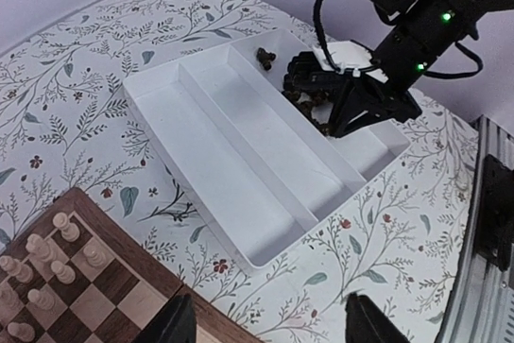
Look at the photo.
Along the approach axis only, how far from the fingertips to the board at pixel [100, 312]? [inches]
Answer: 2.8 in.
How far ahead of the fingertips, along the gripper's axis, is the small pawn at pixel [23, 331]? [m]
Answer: 0.030 m.
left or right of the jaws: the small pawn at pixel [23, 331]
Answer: Left.
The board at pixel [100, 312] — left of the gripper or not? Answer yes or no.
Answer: Yes.
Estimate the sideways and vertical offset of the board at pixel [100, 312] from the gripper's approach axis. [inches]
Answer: Left 5.4 in and down 4.9 in.
